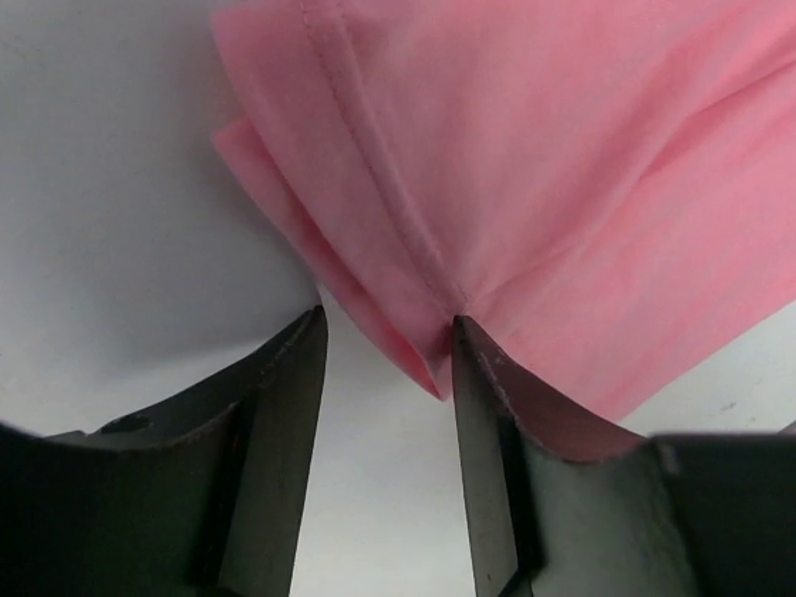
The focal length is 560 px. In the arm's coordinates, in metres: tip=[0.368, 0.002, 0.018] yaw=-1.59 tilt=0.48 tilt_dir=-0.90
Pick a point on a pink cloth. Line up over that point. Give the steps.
Pink cloth: pixel (574, 131)
Where the gripper would land: (375, 303)
Gap right in the picture ≈ 0.062 m
Gap up in the picture ≈ 0.040 m
Picture right, in the arm's axes = (cos(yaw), sin(yaw)) = (cos(-1.59), sin(-1.59)) = (-0.019, -1.000)
Picture up, in the arm's axes = (-sin(yaw), cos(yaw)) = (1.000, -0.019)
Move = gap right × picture right + gap up × picture up = 0.062 × (-0.019, -1.000) + 0.040 × (1.000, -0.019) = (0.039, -0.063) m
Goal = tip + move = (0.368, 0.002) + (0.039, -0.063) = (0.407, -0.061) m
Distance to move = √(0.039² + (-0.063)²) = 0.074 m
Lined up before moving (within 0.02 m)? 0.074 ≥ 0.02, so no
